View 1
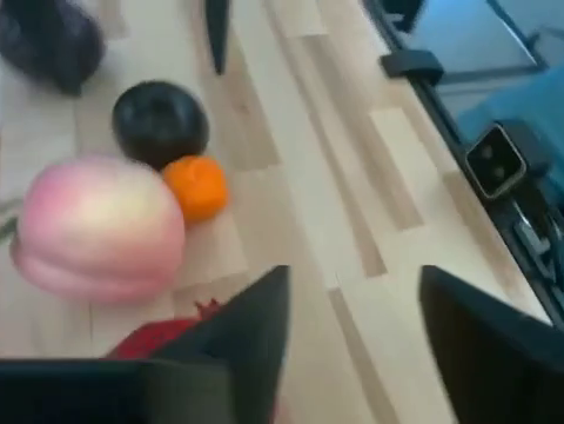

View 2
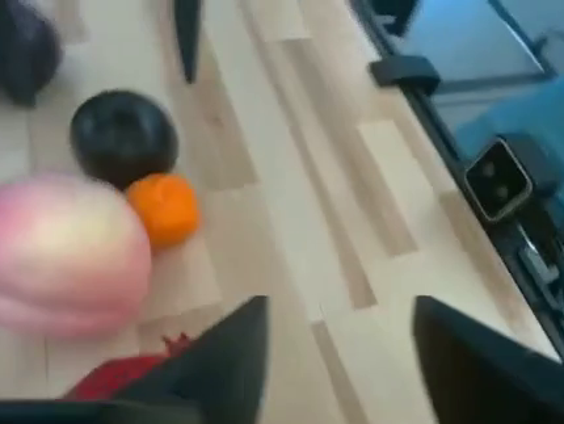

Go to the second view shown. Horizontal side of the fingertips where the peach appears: left
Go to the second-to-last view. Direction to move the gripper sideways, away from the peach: right.
